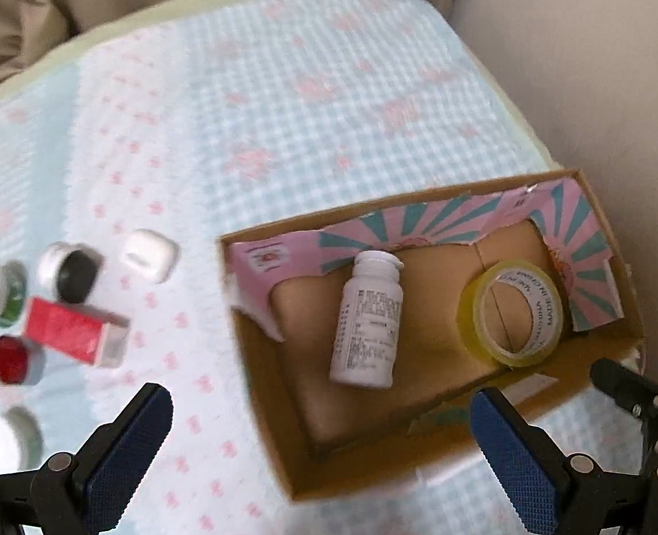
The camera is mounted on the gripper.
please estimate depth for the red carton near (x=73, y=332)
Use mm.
about 248 millimeters
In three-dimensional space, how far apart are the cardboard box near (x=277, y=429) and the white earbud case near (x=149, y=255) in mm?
about 204 millimeters
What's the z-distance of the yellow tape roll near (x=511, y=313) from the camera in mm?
about 301 millimeters
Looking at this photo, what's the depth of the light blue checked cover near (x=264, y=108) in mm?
about 362 millimeters
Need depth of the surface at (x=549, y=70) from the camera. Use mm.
about 479 millimeters
